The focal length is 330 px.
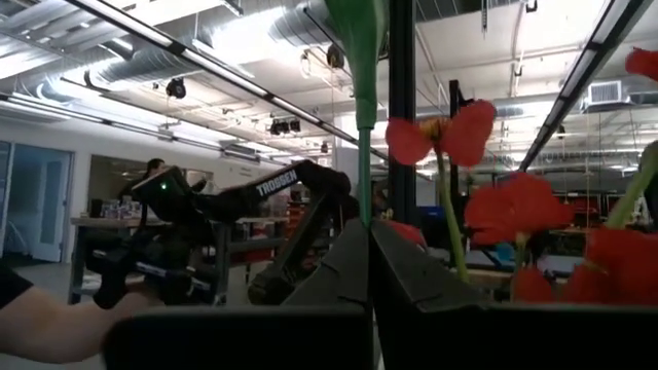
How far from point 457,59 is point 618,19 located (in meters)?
2.086

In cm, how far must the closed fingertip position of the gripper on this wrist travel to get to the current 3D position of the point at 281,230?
458.0

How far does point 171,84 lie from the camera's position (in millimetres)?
4693

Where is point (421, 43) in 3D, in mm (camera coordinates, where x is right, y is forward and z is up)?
(1066, 3824, 1595)

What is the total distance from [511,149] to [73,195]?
6.646 meters

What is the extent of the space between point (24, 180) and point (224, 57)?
420.0 cm

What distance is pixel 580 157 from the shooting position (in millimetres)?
4673

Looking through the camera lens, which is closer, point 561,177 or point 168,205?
point 168,205

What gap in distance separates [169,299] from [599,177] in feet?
19.021

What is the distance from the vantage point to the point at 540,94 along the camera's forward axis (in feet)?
14.795

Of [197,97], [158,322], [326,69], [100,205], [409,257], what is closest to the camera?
[158,322]

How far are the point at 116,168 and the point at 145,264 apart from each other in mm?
5755

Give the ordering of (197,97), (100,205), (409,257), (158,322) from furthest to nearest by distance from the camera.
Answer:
(197,97) → (100,205) → (409,257) → (158,322)

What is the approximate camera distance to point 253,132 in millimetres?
5597

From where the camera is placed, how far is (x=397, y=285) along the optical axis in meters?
0.070

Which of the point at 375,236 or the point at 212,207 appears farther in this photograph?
the point at 212,207

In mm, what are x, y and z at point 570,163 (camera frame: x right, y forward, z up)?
(3425, 4700, 270)

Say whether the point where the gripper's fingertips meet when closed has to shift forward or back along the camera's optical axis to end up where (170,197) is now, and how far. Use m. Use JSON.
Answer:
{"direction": "forward", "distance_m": 0.383}

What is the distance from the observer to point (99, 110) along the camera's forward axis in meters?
4.925

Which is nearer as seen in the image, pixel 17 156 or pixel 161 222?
pixel 161 222

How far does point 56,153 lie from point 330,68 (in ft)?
14.684

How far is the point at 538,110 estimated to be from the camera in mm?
4442

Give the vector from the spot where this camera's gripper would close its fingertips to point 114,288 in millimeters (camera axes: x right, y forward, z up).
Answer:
(-285, 320, -117)

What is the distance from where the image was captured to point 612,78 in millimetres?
4188

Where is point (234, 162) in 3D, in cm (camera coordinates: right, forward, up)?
(-155.2, 561.5, 33.7)

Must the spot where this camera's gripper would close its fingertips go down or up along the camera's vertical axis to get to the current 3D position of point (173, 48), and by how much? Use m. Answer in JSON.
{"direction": "up", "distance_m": 1.058}

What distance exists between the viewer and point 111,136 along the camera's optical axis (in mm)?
5284
